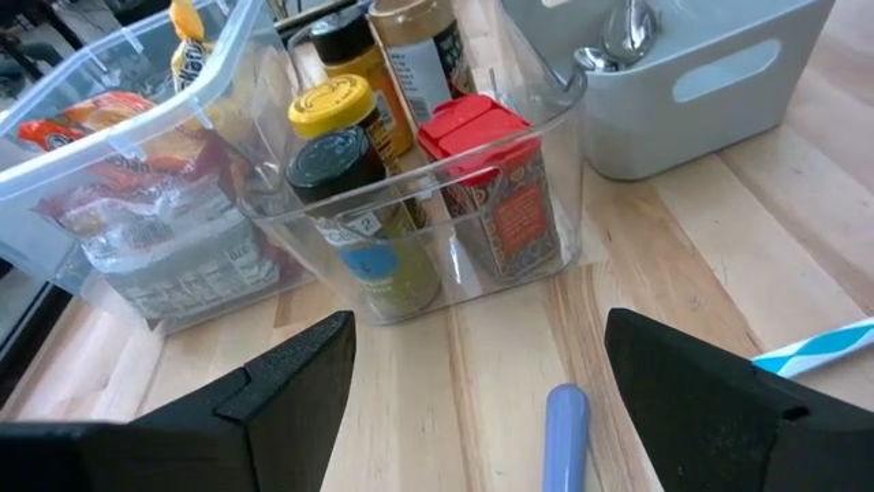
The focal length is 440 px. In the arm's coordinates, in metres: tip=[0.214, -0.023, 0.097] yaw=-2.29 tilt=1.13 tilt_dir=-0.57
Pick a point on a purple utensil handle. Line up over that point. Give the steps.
Purple utensil handle: at (567, 424)
Spot straight below the gripper: (543, 465)
Error right in the image ~ 0.013 m
Error up in the image ~ 0.014 m
Image right, in the arm's axes = (cos(yaw), sin(yaw)) = (cos(-2.29), sin(-2.29)) = (-0.659, -0.752)
Image up, in the arm's axes = (-sin(yaw), cos(yaw)) = (0.752, -0.659)
Move = error right * image right + error up * image up = 0.013 * (-0.659, -0.752) + 0.014 * (0.752, -0.659) = (0.002, -0.019) m
New position = tip + move = (0.214, -0.023) + (0.002, -0.019) = (0.216, -0.042) m
Length of the move = sqrt(0.002**2 + (-0.019)**2) = 0.019 m
Lined up before the move (within 0.02 m)? 0.019 < 0.02, so yes
